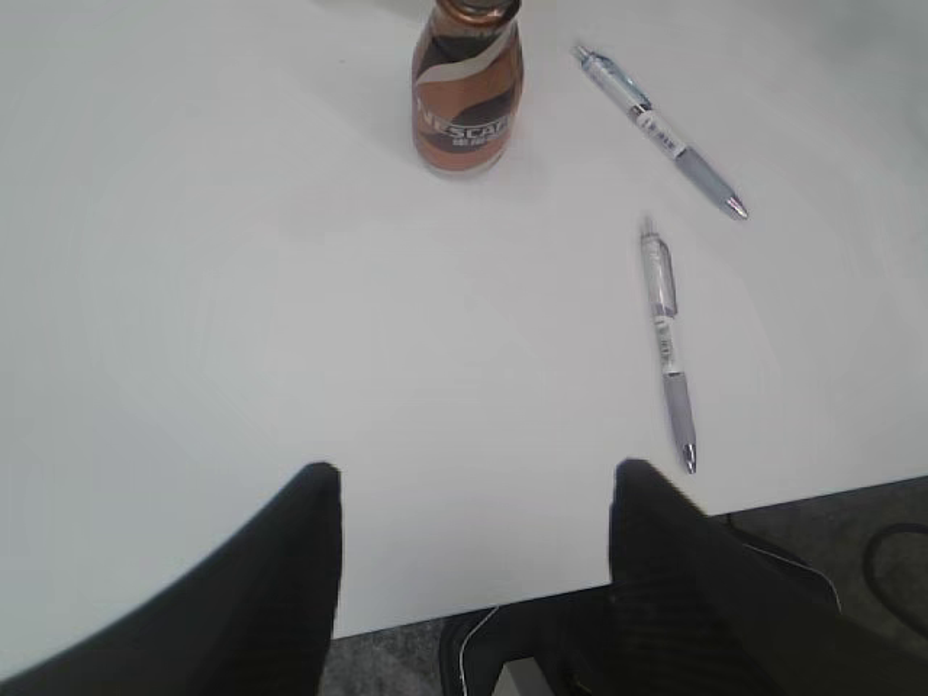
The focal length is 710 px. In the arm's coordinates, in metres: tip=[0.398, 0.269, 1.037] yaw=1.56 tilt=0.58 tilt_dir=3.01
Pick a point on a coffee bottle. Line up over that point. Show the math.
Coffee bottle: at (469, 51)
Spot straight below the gripper: (430, 487)
Offset right in the picture ≈ 0.009 m
Offset up in the picture ≈ 0.189 m
Picture right, in the arm's axes = (cos(yaw), sin(yaw)) = (cos(1.56), sin(1.56)) = (0.011, 1.000)
Picture up, in the arm's axes = (-sin(yaw), cos(yaw)) = (-1.000, 0.011)
Move = offset right × picture right + offset up × picture up = 0.009 × (0.011, 1.000) + 0.189 × (-1.000, 0.011) = (-0.189, 0.011) m
New position = tip + move = (0.398, 0.269) + (-0.189, 0.011) = (0.209, 0.280) m
Distance to move = √((-0.189)² + 0.011²) = 0.189 m
Already lined up (within 0.02 m)? 0.189 ≥ 0.02, so no
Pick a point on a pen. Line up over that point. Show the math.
Pen: at (619, 87)
Spot straight below the gripper: (430, 487)
Offset right in the picture ≈ 0.110 m
Offset up in the picture ≈ 0.241 m
Picture right, in the arm's axes = (cos(yaw), sin(yaw)) = (cos(1.56), sin(1.56)) = (0.011, 1.000)
Picture up, in the arm's axes = (-sin(yaw), cos(yaw)) = (-1.000, 0.011)
Move = offset right × picture right + offset up × picture up = 0.110 × (0.011, 1.000) + 0.241 × (-1.000, 0.011) = (-0.240, 0.113) m
New position = tip + move = (0.398, 0.269) + (-0.240, 0.113) = (0.158, 0.382) m
Distance to move = √((-0.240)² + 0.113²) = 0.265 m
Already lined up (within 0.02 m)? 0.265 ≥ 0.02, so no
